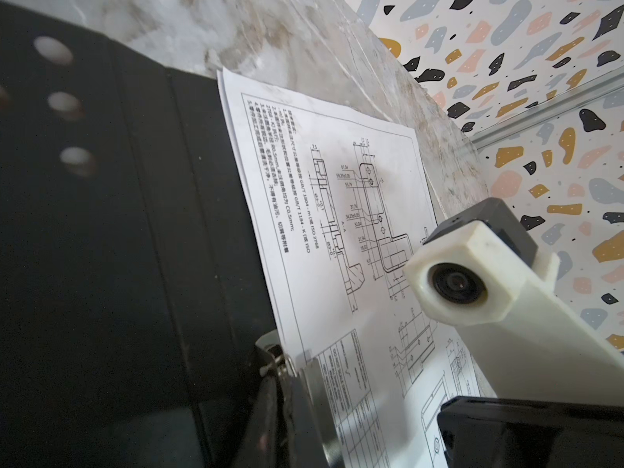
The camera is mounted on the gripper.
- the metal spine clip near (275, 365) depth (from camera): 92 millimeters
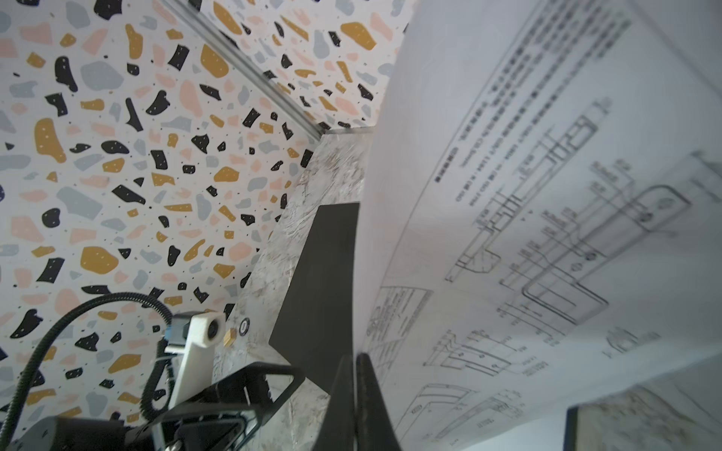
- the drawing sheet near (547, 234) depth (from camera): 101 millimeters
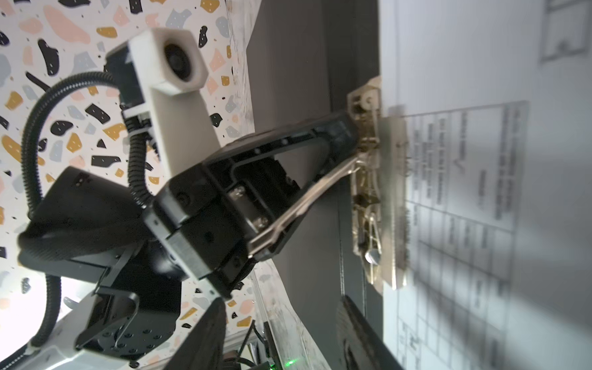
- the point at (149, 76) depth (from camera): 113 millimeters
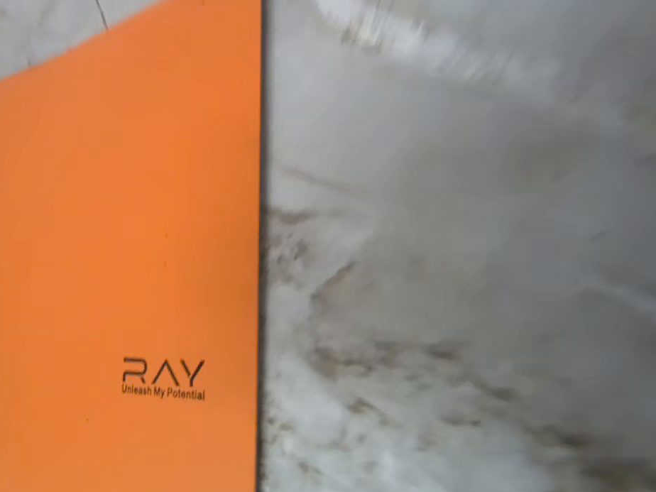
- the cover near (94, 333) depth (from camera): 184 millimeters
